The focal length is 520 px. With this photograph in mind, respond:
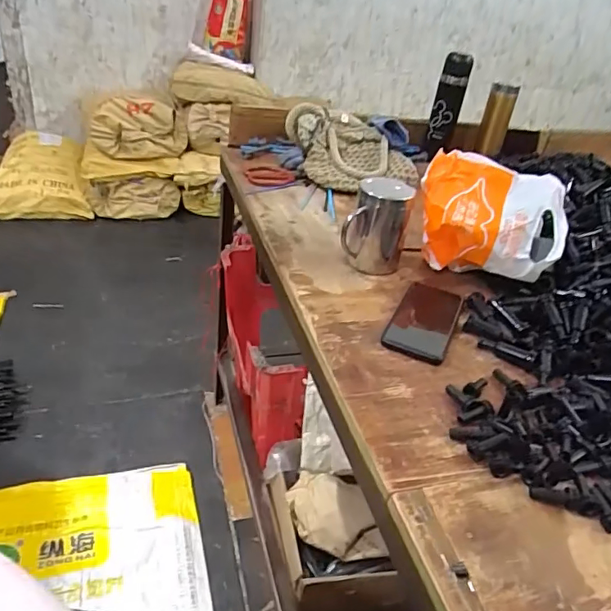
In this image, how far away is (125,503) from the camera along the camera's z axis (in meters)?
1.182

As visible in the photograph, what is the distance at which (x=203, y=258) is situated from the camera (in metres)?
2.007

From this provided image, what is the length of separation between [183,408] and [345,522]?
0.664 metres

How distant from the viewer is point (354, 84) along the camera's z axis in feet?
8.172

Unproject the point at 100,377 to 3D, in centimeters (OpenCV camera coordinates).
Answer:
(-59.0, 20.6, 148.2)

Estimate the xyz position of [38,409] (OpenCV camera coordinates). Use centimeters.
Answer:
(-69.5, 27.2, 134.5)

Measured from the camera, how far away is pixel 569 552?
0.404 meters

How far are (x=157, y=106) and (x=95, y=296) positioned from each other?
819mm

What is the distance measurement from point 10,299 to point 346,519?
4.478ft

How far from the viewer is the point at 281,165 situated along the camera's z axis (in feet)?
3.361

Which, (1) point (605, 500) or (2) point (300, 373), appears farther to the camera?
(2) point (300, 373)

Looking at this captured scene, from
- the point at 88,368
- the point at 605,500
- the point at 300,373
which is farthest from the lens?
the point at 88,368

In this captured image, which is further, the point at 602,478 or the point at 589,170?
the point at 589,170

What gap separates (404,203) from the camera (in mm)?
683

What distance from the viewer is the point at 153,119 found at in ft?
6.787

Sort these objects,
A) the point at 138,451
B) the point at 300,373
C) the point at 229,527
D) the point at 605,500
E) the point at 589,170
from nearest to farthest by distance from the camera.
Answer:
the point at 605,500 → the point at 300,373 → the point at 589,170 → the point at 229,527 → the point at 138,451

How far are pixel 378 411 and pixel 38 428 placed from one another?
1102 millimetres

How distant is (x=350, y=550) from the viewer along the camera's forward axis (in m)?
0.923

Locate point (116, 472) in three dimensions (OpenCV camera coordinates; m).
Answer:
(-0.465, 0.410, 1.269)

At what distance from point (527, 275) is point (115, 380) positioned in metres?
1.179

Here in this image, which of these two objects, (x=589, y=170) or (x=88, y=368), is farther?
(x=88, y=368)

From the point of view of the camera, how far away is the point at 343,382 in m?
0.538

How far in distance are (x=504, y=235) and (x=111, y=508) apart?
3.346ft
